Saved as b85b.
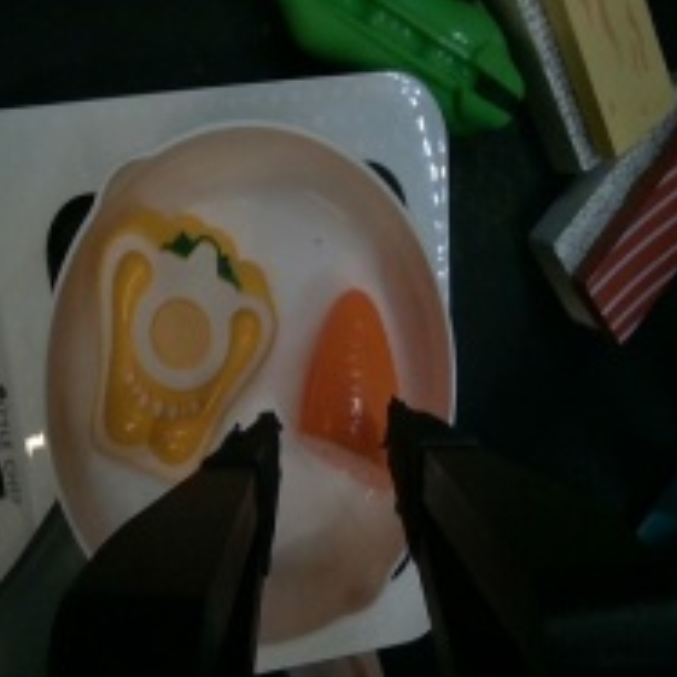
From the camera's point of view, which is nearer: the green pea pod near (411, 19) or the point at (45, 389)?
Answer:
Looks like the point at (45, 389).
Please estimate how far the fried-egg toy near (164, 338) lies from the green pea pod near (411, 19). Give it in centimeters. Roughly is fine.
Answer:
About 11 cm apart.
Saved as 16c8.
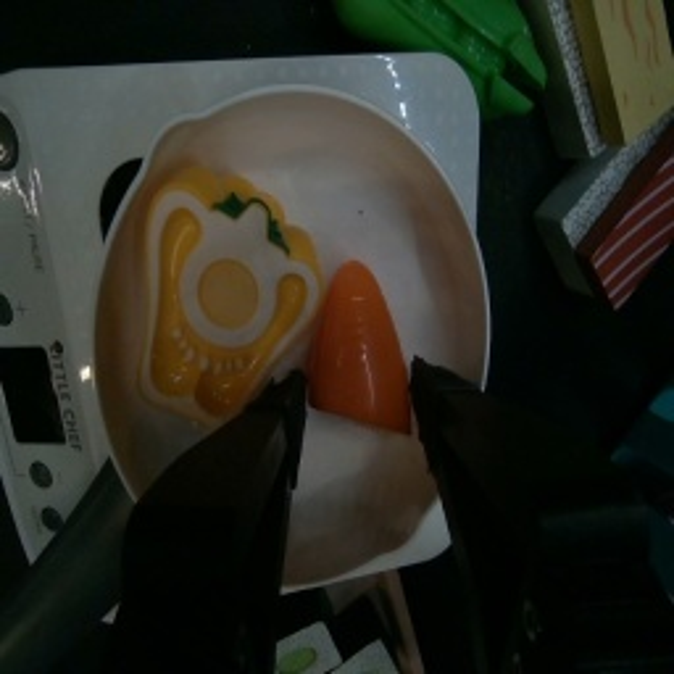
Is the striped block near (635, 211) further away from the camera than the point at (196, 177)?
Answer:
Yes.
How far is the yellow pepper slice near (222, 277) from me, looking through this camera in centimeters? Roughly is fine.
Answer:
Close to 13 cm.
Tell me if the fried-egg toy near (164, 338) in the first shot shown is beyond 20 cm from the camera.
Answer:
No.
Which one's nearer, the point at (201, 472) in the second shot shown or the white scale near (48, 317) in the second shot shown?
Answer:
The point at (201, 472) in the second shot shown is closest.
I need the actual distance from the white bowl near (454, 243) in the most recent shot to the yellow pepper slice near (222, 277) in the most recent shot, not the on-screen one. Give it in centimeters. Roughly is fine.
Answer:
My estimate is 7 cm.
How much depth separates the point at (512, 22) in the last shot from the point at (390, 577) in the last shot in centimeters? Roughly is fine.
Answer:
By about 7 cm.
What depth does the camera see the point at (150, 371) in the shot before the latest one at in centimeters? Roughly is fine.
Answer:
I'd estimate 16 cm.
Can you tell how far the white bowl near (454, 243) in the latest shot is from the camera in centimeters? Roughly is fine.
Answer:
It's roughly 12 cm from the lens.
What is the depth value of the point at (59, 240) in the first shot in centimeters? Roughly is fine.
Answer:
About 18 cm from the camera.
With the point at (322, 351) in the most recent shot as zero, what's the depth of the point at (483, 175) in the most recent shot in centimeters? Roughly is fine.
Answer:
About 4 cm further away.
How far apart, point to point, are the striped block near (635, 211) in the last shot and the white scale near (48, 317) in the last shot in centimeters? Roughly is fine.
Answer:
22 cm or so.
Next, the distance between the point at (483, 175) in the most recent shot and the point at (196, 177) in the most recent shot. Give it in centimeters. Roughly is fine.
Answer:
approx 12 cm
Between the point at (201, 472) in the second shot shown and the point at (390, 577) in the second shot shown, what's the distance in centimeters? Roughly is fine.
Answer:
Roughly 16 cm.
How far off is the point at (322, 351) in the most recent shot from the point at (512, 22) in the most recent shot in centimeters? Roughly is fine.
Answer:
roughly 11 cm
